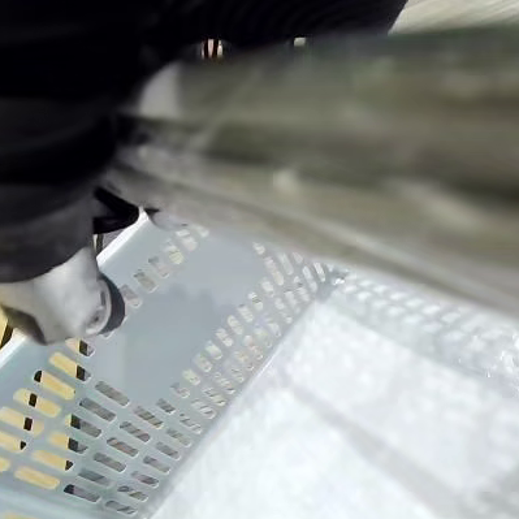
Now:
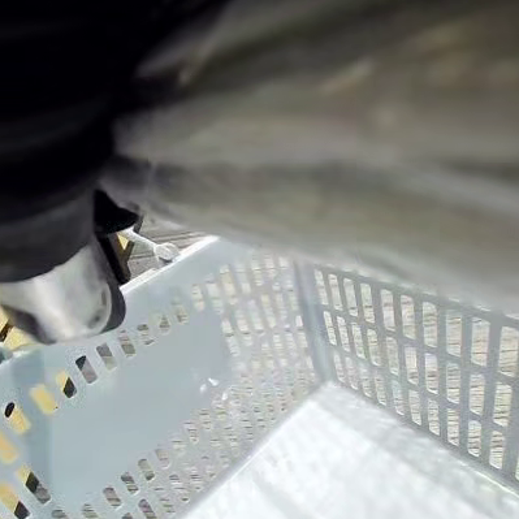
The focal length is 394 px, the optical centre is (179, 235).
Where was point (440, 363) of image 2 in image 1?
hidden
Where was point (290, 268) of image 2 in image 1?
hidden
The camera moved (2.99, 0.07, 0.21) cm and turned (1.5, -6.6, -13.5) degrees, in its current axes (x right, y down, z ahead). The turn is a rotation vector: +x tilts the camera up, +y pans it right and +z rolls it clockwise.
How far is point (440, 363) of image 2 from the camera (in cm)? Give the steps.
Match in image 1: hidden, so can't triangulate
Depth by eye ≈ 24.9 cm
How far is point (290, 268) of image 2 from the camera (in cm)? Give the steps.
Match in image 1: hidden, so can't triangulate
Depth by eye ≈ 29.1 cm
